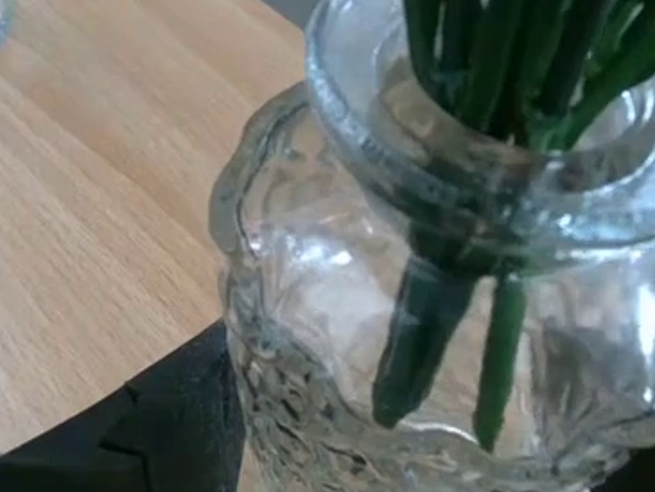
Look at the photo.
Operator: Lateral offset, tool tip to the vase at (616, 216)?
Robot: Right by 0.015 m.
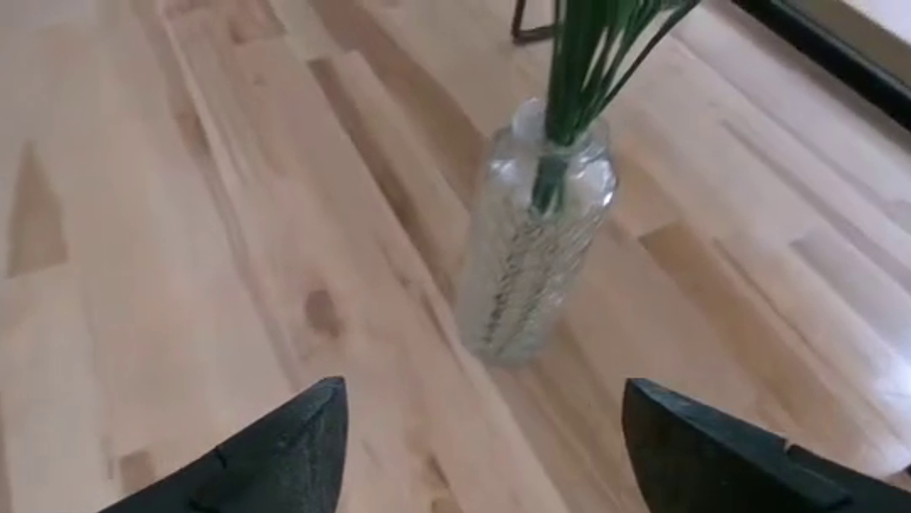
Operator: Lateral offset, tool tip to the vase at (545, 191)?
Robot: Right by 0.027 m.
